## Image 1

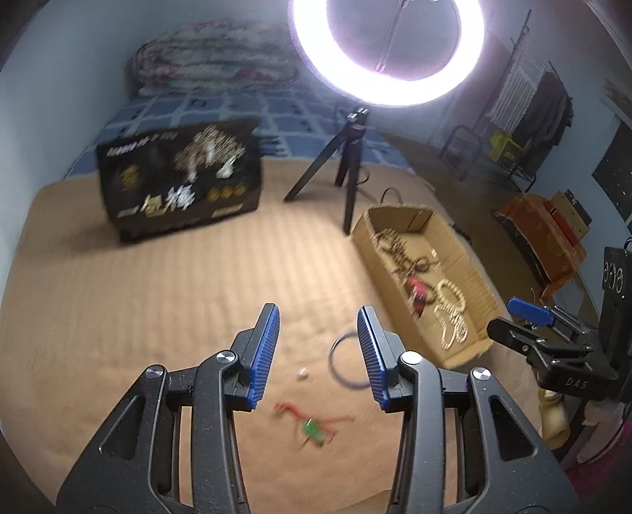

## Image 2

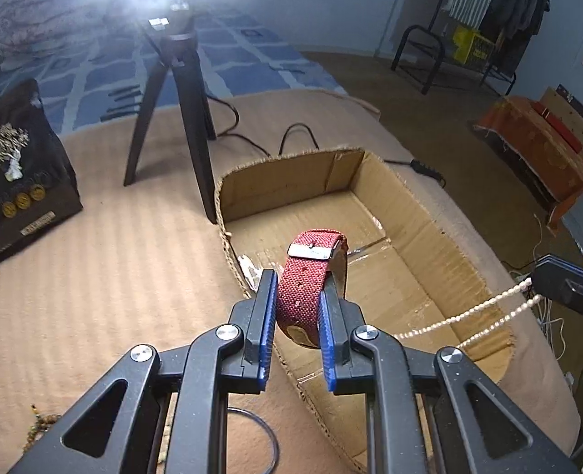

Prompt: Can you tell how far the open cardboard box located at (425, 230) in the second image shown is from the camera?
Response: 9.7 in

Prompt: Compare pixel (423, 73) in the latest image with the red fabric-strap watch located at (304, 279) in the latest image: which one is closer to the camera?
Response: the red fabric-strap watch located at (304, 279) in the latest image

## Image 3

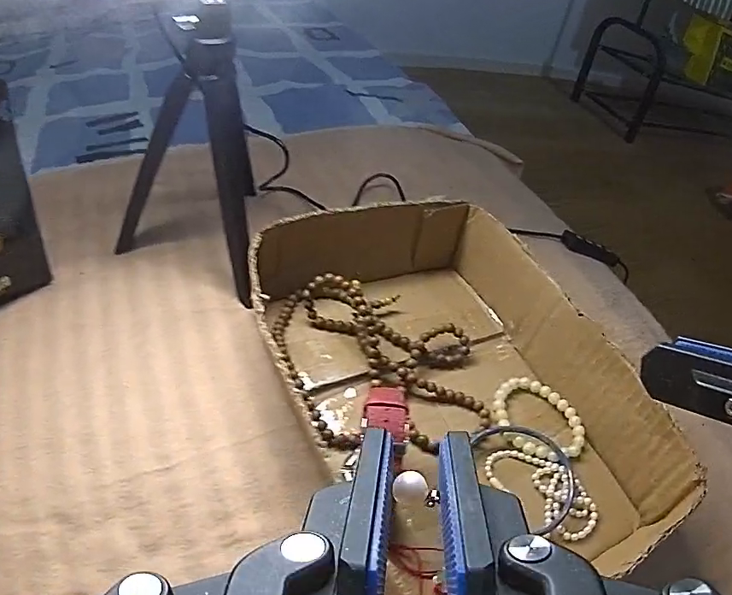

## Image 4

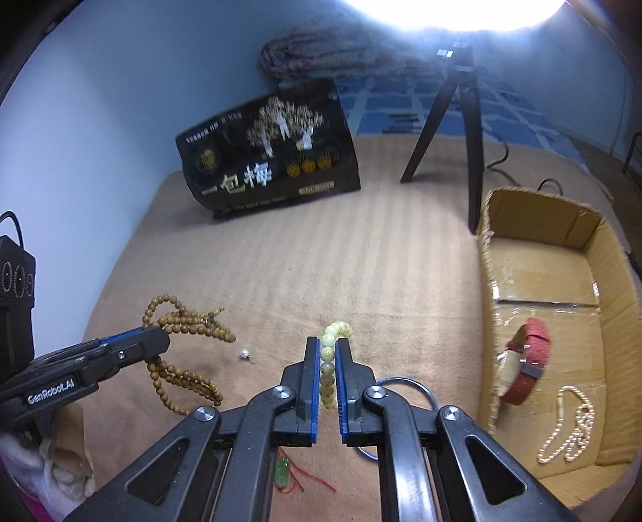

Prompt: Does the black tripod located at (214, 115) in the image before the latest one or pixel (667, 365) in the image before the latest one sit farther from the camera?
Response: the black tripod located at (214, 115) in the image before the latest one

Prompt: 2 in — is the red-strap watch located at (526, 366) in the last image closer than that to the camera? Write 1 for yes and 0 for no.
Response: 0

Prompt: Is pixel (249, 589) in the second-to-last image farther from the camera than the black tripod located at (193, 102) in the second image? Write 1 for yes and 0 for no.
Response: 0

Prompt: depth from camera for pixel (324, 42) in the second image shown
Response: 58.5 in

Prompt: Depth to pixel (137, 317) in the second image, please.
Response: 8.0 in

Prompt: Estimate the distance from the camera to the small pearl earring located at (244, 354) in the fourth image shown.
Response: 8.8 in

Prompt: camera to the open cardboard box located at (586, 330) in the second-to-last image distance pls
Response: 11.8 in

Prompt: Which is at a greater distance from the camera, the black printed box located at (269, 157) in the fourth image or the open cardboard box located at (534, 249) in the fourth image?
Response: the black printed box

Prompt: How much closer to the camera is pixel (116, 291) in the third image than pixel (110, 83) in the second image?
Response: 2.6 in

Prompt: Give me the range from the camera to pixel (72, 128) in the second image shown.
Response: 12.7 in

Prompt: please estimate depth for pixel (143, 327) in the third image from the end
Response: 7.9 in

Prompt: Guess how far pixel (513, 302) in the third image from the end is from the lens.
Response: 10.9 in

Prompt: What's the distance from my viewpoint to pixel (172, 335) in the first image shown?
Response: 9.2 in

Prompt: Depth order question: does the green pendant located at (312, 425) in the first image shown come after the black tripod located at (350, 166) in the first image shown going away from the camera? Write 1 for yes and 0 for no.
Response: 0

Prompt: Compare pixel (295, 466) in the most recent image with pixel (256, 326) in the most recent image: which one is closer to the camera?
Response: pixel (295, 466) in the most recent image

